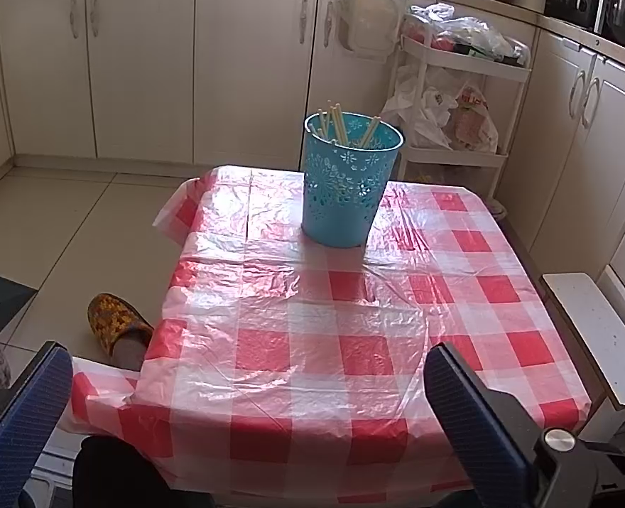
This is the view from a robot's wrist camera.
From the camera, how far is the point at (x=488, y=468)?
Approximately 8.0 cm.

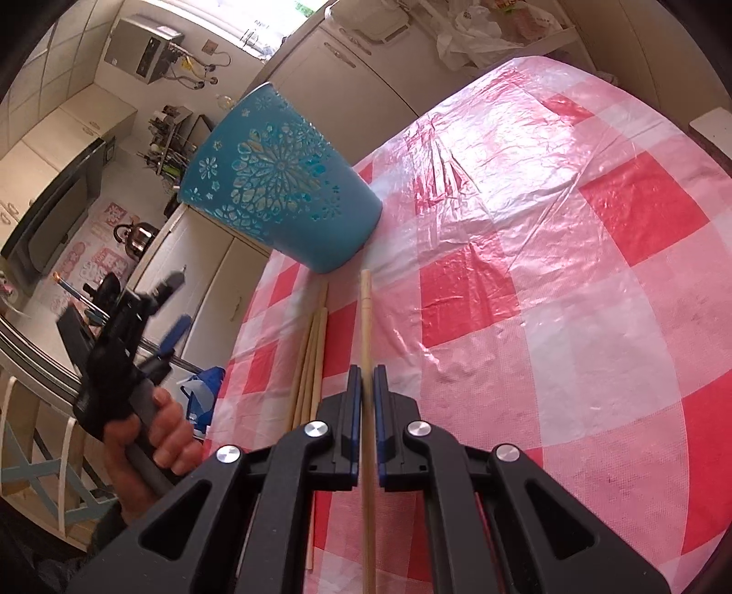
From the camera, how far is the point at (x=142, y=413)?
Approximately 16.7 cm.

